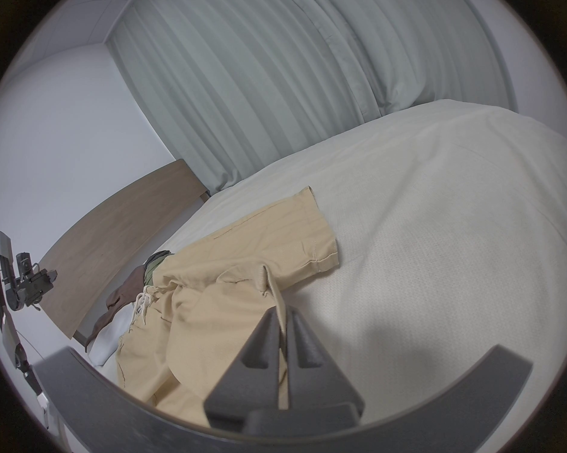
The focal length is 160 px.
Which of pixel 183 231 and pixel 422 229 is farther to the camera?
pixel 183 231

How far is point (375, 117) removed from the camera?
2.466ft

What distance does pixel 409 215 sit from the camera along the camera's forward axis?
138mm

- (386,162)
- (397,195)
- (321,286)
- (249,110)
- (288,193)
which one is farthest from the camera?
(249,110)

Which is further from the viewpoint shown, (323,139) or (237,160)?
(237,160)

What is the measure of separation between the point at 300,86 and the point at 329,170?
803 millimetres

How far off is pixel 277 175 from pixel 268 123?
575 mm

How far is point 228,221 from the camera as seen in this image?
1.524ft

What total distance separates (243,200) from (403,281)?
56.7cm

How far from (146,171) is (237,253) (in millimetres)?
1344

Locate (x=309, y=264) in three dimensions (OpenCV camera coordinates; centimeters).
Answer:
(2.1, 3.2, 12.7)

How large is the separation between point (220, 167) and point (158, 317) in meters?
1.245

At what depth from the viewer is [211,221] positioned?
0.594 m

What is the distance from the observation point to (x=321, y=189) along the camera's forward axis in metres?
0.306

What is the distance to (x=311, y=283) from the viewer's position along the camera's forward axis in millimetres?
142

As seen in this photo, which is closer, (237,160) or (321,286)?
(321,286)

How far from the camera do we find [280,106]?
85.3 centimetres

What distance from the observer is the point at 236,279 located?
15.3 cm

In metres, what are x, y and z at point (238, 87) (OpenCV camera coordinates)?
(-0.305, -0.949, 0.816)

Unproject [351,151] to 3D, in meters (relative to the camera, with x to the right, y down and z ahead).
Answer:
(0.206, -0.228, 0.425)

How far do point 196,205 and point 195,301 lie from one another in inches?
51.03

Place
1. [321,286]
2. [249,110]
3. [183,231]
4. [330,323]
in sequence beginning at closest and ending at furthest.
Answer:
[330,323]
[321,286]
[183,231]
[249,110]

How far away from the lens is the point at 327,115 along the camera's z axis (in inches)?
33.53
